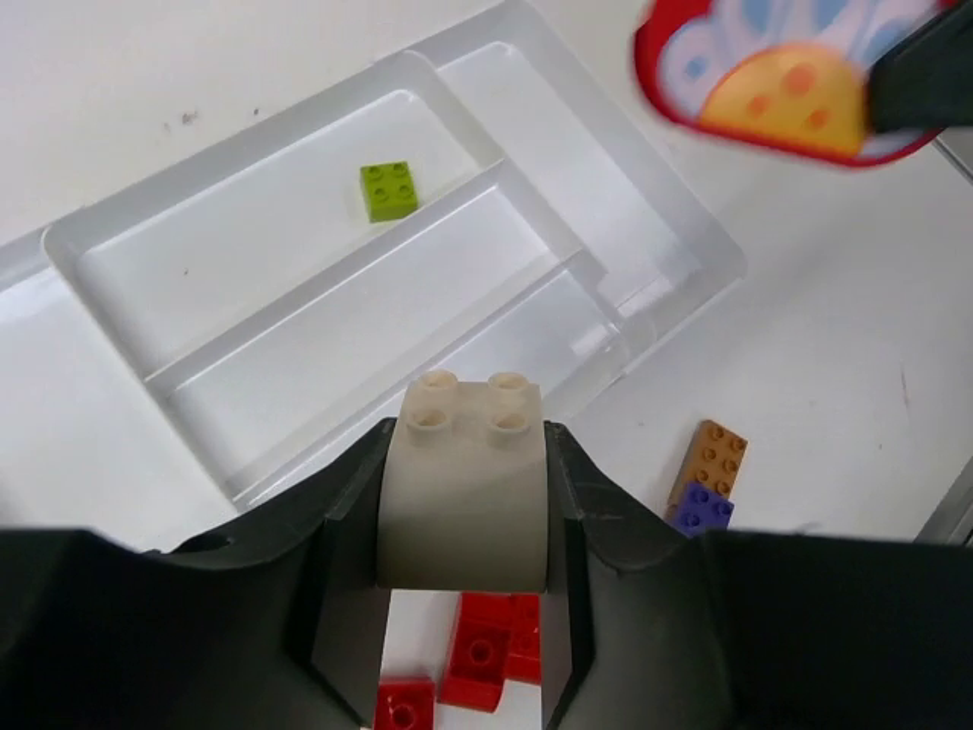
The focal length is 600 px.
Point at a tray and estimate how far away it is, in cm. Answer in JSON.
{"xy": [259, 320], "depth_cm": 35.3}
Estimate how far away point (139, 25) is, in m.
0.407
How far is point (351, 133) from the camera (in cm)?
41.5
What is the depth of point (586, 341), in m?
0.409
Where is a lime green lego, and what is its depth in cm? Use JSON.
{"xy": [386, 183], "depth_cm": 38.8}
